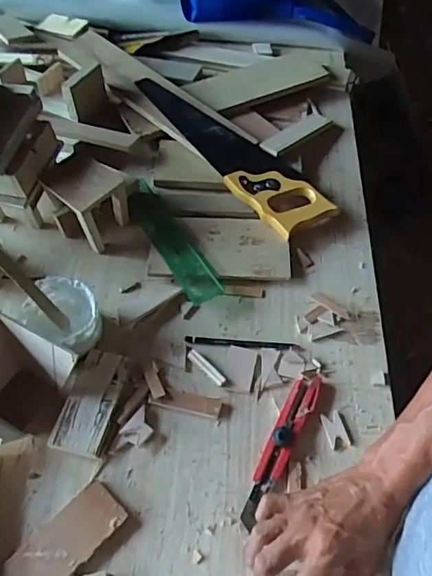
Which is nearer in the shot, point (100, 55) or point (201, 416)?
point (201, 416)

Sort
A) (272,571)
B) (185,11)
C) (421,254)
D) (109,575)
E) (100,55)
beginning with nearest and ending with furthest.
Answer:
(272,571), (109,575), (100,55), (185,11), (421,254)

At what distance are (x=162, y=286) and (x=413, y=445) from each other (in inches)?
14.69

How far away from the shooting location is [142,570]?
0.49 m

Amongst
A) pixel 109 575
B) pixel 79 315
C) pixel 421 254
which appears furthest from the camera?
pixel 421 254

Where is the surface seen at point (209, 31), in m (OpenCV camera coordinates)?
(-0.014, -0.536, 1.021)

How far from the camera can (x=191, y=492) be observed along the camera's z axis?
1.744 ft

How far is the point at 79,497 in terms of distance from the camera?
523 mm

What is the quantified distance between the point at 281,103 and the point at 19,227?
48.8cm

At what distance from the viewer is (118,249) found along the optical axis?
0.73 meters

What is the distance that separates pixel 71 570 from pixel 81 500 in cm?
6.1

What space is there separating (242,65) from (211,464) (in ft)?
2.48

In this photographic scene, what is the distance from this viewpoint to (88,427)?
1.850 ft

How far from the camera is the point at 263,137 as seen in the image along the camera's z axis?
824 millimetres

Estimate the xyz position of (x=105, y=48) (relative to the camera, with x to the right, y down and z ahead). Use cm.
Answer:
(-20.2, -44.0, 91.0)

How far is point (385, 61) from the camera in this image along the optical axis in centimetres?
110.0

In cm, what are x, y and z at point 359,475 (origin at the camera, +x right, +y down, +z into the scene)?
(13.2, 17.1, 45.6)

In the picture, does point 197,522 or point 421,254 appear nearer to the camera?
point 197,522

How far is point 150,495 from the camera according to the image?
1.745 ft

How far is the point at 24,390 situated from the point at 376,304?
0.45 metres

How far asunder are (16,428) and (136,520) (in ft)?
0.53

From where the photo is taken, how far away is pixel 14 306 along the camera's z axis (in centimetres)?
68.4

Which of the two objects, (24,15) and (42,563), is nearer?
(42,563)
